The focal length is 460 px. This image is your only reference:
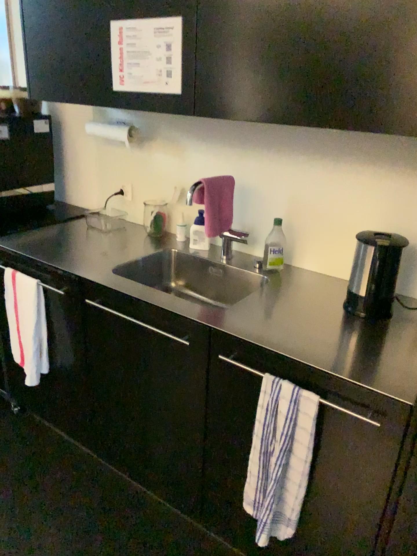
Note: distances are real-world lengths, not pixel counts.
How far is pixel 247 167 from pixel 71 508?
1.47 m

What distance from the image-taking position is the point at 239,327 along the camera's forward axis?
130 cm

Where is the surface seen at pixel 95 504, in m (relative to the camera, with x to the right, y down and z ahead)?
(-0.43, 0.90, 1.78)

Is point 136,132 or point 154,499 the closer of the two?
point 154,499

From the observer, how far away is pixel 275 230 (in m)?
1.79

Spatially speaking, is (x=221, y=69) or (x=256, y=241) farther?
(x=256, y=241)

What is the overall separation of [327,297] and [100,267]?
2.67 ft

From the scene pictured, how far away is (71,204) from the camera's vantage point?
2.46m

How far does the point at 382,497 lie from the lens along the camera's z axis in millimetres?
1145

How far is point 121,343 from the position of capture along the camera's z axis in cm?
157

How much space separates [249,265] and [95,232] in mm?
779

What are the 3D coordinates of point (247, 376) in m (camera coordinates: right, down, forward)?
(0.11, 0.29, 1.27)

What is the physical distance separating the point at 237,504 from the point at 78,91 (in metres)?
1.54

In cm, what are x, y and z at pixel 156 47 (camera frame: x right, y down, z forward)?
(-16, -71, 145)

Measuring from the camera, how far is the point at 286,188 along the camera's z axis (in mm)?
1715

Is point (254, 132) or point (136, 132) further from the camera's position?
point (136, 132)

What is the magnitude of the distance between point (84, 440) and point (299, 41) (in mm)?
1678

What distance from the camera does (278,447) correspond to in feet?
3.98

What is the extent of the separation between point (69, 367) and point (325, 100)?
1339mm

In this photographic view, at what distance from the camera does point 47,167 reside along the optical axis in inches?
91.4

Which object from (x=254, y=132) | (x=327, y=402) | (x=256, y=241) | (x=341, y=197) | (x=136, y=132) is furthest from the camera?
(x=136, y=132)

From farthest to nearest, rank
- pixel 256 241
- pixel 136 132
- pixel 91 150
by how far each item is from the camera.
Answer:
pixel 91 150 > pixel 136 132 > pixel 256 241

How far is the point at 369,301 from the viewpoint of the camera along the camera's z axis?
1.35 meters
